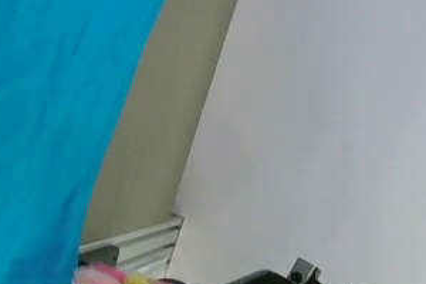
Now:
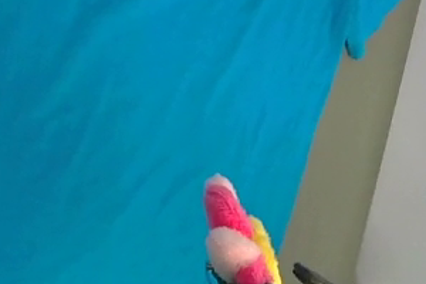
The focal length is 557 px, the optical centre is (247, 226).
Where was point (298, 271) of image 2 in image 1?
moved
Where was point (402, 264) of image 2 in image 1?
[221, 194]
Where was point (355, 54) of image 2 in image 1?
out of view
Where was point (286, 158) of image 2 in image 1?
[110, 74]
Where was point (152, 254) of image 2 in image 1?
out of view
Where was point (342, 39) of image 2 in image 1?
out of view
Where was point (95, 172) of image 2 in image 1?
out of view
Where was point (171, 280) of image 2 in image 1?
out of view
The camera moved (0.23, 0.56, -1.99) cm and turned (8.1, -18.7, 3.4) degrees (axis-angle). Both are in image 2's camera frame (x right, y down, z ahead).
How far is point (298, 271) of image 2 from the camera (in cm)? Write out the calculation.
Match in image 1: it moved, so can't triangulate
Depth ≈ 20.9 cm
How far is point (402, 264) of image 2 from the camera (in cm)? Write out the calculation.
Match in image 1: (221, 194)
Lens distortion: small
Corrected for the turn = (221, 194) rotated by (-8.1, 18.7, -3.4) degrees = (408, 270)
Shift in x = 408 − 402 = 6 px, too small to triangulate
Depth ≈ 82.3 cm
